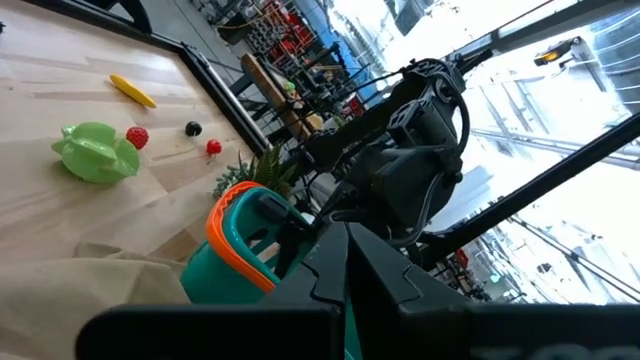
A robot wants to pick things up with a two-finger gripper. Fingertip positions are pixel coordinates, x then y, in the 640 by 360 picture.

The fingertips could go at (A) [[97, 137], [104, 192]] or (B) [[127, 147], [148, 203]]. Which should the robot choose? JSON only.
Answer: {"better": "A", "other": "slips"}

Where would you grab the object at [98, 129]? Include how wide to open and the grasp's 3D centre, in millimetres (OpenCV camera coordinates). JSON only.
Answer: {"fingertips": [[55, 172], [66, 123]], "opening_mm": 66, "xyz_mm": [-220, -31, 270]}

